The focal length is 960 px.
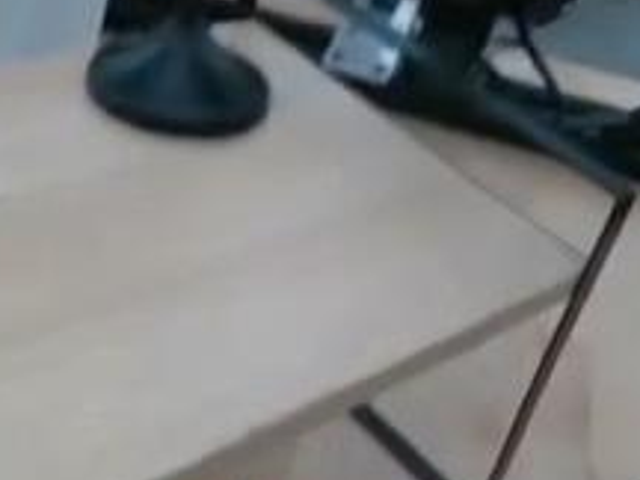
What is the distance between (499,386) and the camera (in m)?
0.496

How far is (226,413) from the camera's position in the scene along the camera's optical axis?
0.812ft

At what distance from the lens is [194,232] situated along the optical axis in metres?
0.308

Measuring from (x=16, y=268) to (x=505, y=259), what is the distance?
158mm

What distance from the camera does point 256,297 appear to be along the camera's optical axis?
288mm

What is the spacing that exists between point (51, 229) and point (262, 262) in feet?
0.210

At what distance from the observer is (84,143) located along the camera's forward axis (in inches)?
13.22

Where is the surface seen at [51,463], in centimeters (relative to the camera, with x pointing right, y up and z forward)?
(-6.3, -5.3, 22.4)

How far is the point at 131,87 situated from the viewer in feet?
1.153

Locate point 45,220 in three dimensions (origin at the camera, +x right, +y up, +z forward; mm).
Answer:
(-84, 5, 298)

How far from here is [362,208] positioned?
336 mm

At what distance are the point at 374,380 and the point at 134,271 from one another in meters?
0.078

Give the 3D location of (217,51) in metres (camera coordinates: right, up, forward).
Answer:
(-0.038, 0.069, 0.368)

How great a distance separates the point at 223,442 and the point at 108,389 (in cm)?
3.4

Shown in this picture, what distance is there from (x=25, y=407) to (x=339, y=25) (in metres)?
0.579

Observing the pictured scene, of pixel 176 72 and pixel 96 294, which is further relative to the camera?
pixel 176 72

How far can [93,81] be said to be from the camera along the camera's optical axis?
360 millimetres

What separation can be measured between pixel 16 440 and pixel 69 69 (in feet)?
0.608

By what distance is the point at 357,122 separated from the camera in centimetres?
38.3
